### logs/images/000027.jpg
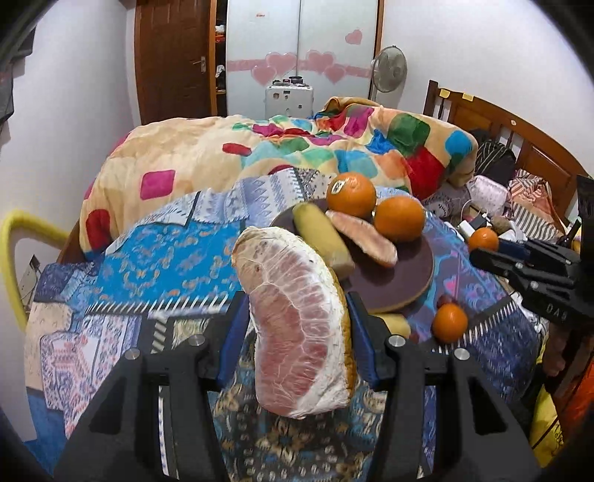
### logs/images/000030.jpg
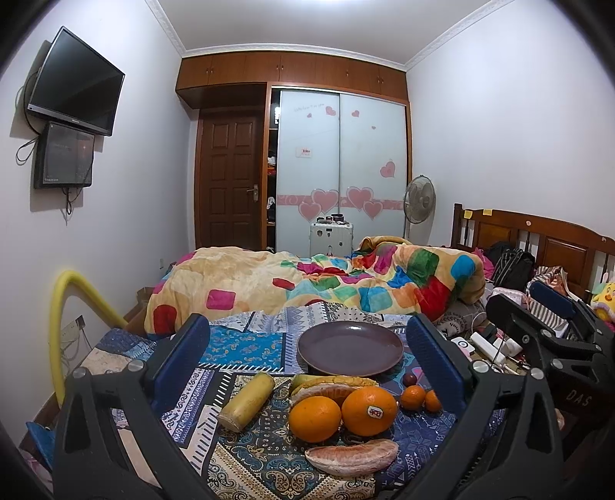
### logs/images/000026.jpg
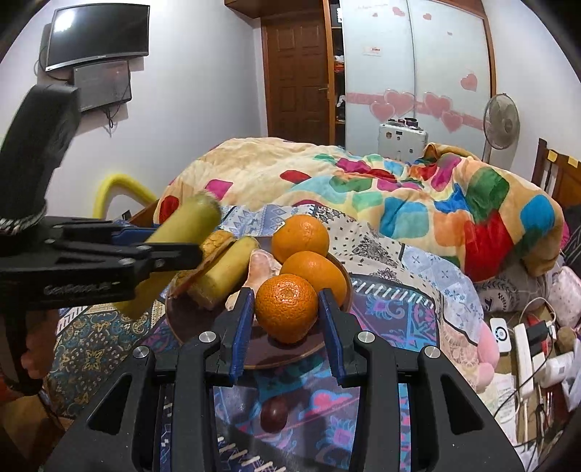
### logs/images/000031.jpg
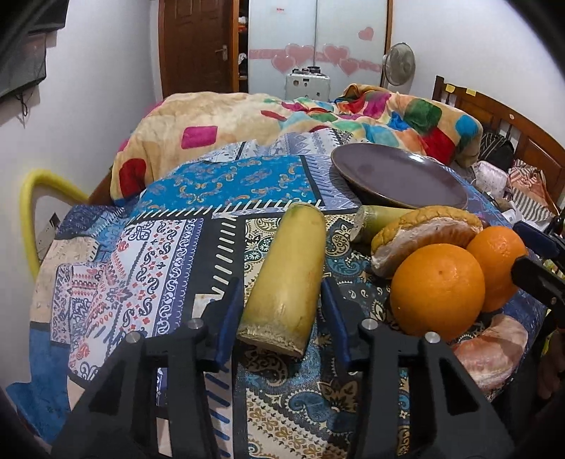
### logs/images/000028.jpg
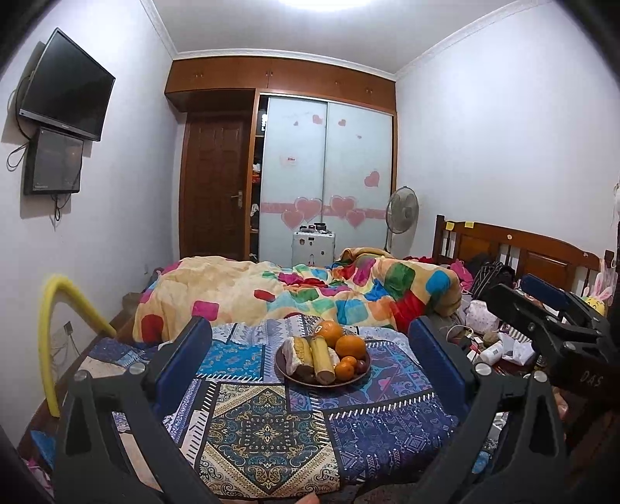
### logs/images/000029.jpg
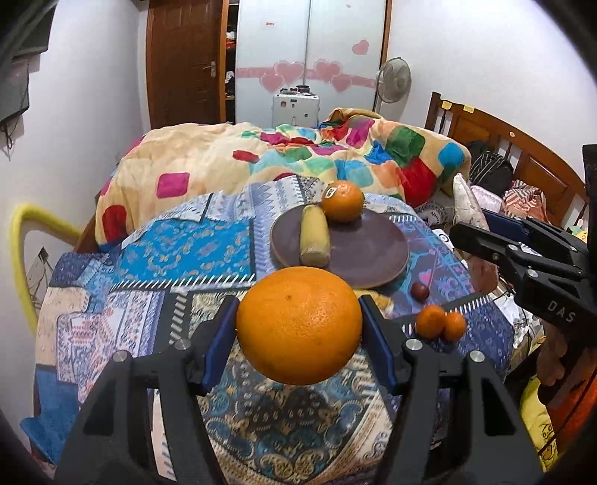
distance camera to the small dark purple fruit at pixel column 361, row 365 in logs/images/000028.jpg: 40.2 centimeters
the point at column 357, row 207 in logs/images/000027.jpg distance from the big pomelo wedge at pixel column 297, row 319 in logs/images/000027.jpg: 19.9 centimeters
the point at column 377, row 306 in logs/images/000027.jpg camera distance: 18.8 centimeters
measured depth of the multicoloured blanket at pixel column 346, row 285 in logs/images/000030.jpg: 85.0 centimeters
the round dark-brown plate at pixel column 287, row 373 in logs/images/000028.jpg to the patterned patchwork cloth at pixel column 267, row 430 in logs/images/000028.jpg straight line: 12.6 centimeters
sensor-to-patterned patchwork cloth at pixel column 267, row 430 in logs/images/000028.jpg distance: 27.0 centimeters
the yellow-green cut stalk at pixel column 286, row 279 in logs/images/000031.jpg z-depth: 10.9 centimeters
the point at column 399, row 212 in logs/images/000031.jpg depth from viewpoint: 15.6 centimeters
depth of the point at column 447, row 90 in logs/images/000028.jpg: 144.3 centimeters
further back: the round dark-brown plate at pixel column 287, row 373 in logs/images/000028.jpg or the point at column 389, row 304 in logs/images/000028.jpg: the point at column 389, row 304 in logs/images/000028.jpg
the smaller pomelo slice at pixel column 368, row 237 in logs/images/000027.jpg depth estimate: 23.8 centimeters
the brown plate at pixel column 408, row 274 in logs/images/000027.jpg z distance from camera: 22.4 centimeters
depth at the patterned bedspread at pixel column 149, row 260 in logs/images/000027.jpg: 23.8 centimeters
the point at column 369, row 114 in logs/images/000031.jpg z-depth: 82.0 centimeters
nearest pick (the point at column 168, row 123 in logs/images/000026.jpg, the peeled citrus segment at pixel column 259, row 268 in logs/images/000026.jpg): the peeled citrus segment at pixel column 259, row 268 in logs/images/000026.jpg
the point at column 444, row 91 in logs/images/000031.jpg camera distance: 105.0 centimeters
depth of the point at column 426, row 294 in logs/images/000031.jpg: 9.0 centimeters
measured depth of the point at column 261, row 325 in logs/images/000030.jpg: 61.5 centimeters
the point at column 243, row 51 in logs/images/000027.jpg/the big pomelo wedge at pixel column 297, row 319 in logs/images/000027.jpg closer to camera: the big pomelo wedge at pixel column 297, row 319 in logs/images/000027.jpg
